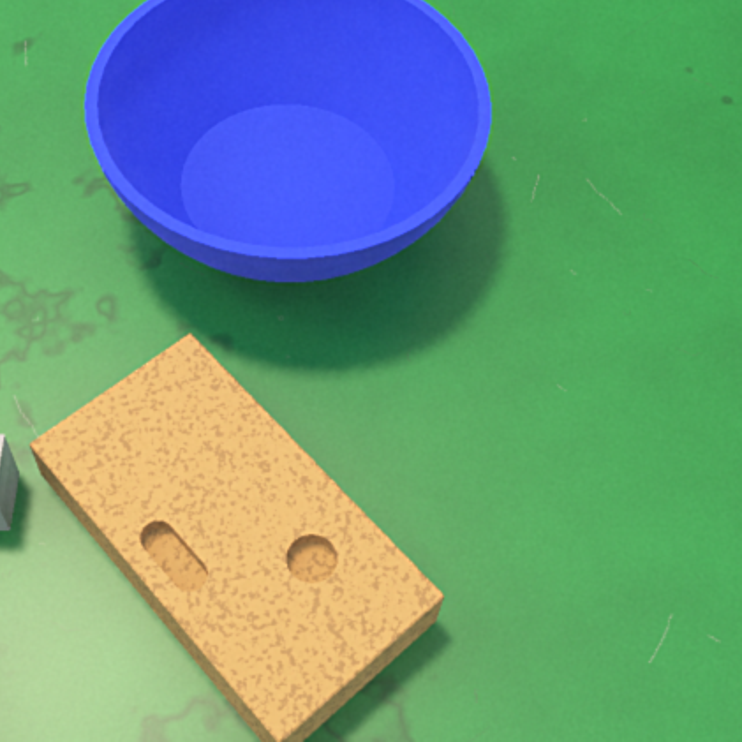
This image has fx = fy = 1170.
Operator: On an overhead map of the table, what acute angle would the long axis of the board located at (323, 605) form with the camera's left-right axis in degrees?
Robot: 47
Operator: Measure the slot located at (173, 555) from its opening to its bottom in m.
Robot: 0.005
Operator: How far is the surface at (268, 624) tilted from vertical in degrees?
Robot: 90
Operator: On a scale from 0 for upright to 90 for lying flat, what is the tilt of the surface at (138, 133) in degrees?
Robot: 33
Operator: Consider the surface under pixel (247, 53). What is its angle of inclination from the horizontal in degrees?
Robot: 55
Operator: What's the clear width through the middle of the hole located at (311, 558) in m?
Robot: 0.013
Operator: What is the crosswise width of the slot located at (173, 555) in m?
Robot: 0.009
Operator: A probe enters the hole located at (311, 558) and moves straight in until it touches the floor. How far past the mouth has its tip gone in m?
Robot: 0.005
